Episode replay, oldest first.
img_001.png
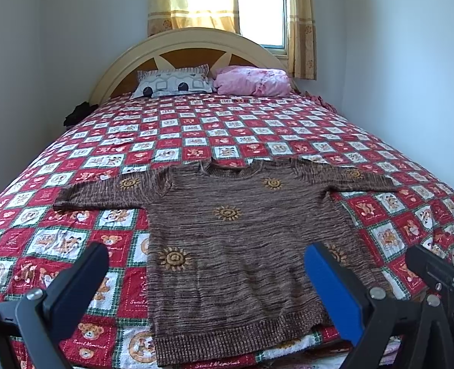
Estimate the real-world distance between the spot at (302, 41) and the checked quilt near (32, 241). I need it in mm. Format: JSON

{"answer_mm": 2324}

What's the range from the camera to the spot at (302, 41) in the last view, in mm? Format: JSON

{"answer_mm": 1792}

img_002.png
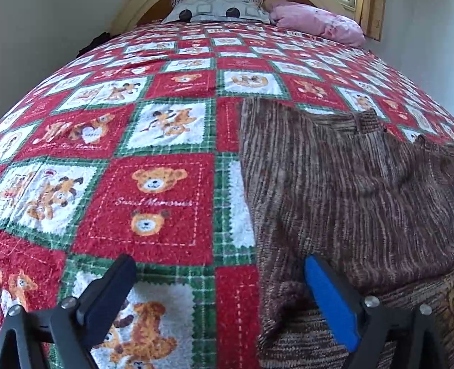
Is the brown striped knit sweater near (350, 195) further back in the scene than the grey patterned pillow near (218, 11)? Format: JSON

{"answer": false}

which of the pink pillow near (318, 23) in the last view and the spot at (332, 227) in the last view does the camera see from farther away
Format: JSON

{"answer": "pink pillow near (318, 23) in the last view"}

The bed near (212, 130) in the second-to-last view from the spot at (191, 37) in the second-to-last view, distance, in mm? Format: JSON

{"answer_mm": 1274}

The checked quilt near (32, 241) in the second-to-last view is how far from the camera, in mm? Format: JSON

{"answer_mm": 361}

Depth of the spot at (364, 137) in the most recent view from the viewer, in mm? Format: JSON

{"answer_mm": 188}

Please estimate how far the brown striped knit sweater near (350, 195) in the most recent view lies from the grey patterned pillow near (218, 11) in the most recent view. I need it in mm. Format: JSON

{"answer_mm": 1308}

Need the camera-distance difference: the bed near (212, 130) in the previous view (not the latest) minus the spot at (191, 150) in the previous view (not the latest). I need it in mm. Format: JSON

{"answer_mm": 204}

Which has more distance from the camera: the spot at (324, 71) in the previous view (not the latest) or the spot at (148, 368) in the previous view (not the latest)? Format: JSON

{"answer": "spot at (324, 71) in the previous view (not the latest)"}

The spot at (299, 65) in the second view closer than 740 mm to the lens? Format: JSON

{"answer": true}

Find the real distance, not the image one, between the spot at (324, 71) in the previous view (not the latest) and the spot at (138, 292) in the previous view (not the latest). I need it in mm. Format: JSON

{"answer_mm": 2459}

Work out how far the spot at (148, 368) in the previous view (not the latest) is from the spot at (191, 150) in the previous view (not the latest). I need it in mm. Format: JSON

{"answer_mm": 636}

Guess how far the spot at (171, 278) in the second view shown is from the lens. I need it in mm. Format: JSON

{"answer_mm": 108}

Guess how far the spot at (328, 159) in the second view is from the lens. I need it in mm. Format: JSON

{"answer_mm": 159}

